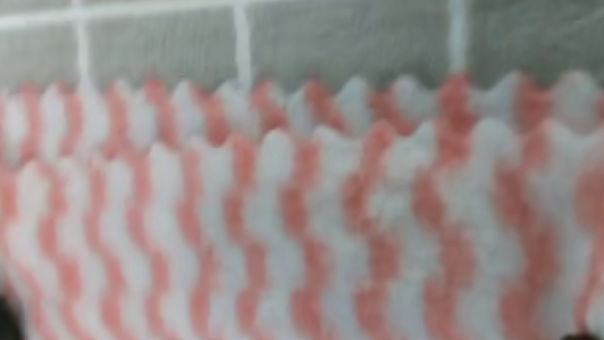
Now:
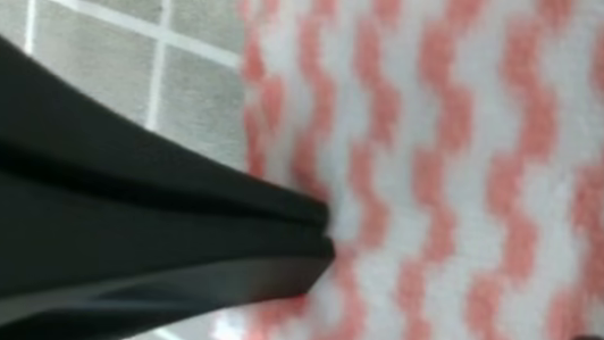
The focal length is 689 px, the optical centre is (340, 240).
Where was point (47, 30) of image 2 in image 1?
out of view
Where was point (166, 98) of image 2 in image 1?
out of view
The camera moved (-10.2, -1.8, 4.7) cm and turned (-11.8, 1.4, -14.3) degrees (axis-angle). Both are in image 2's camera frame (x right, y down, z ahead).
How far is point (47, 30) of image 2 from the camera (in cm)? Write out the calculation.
In image 1: out of view, so can't triangulate
Estimated depth ≈ 19.0 cm
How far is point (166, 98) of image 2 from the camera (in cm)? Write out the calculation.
In image 1: out of view, so can't triangulate
Estimated depth ≈ 17.4 cm
